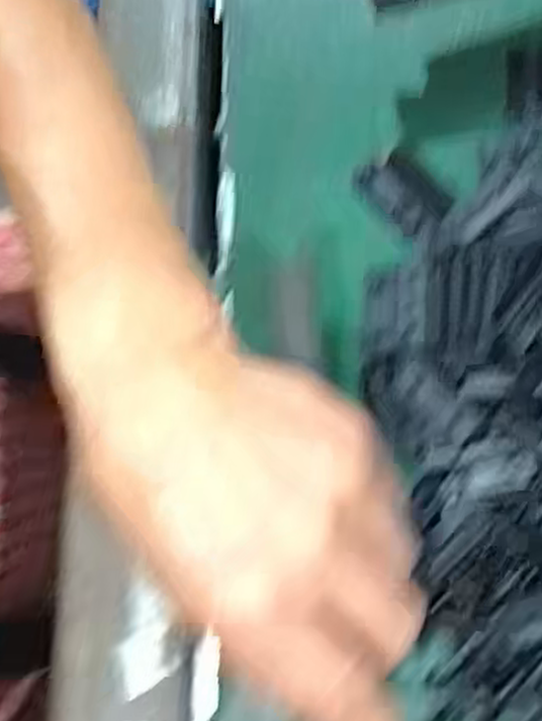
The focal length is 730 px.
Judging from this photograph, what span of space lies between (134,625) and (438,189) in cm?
20.2

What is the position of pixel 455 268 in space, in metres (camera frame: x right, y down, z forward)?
(0.075, -0.038, 0.289)

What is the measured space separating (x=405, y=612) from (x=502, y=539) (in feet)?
0.190

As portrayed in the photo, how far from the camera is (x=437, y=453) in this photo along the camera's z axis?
29.2 centimetres

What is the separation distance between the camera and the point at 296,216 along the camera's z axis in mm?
312

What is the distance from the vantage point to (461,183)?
0.950 ft

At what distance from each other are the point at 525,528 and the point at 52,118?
0.231 meters

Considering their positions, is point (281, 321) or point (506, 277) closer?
point (506, 277)

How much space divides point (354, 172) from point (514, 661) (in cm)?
19.8

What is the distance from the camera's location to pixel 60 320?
0.247 metres

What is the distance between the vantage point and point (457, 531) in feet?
0.961

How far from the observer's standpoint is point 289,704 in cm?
24.0

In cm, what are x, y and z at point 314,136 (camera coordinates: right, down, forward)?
(1.9, -9.9, 31.2)

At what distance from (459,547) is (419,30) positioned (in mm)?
215

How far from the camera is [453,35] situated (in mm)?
298

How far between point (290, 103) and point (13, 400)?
8.48 inches

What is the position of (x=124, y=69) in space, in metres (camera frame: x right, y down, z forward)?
(-0.062, -0.125, 0.308)

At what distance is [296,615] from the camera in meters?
0.221

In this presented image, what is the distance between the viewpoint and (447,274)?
0.292 metres
